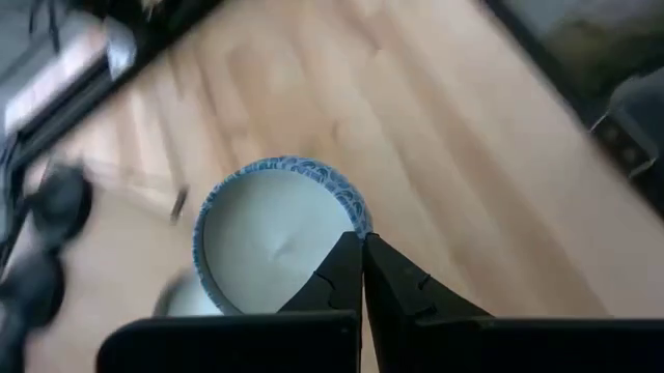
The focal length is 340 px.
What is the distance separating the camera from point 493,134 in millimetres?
290

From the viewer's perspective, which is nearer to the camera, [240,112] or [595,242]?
[595,242]

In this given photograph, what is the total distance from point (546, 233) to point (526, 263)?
0.028 metres

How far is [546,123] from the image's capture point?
0.901 ft

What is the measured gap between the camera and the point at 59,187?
0.518m

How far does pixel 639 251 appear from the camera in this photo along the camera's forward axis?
0.770 ft

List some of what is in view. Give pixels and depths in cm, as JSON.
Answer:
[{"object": "little bowl", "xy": [279, 246], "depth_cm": 11.3}]

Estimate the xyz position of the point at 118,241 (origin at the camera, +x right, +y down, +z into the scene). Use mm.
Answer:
(-295, 71, 454)

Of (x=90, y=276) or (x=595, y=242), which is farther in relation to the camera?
(x=90, y=276)

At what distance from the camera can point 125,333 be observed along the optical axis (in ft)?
0.118

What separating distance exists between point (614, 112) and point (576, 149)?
48 millimetres

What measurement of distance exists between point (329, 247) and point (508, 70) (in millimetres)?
272

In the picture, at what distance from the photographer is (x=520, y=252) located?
264mm

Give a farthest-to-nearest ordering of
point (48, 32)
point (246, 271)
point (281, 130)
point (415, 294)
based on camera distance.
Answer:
point (48, 32) → point (281, 130) → point (246, 271) → point (415, 294)

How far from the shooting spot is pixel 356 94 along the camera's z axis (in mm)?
354

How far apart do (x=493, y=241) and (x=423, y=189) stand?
2.86 inches

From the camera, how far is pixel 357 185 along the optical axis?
332 mm

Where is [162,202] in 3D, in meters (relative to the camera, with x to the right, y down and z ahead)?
(-0.225, 0.017, 0.436)
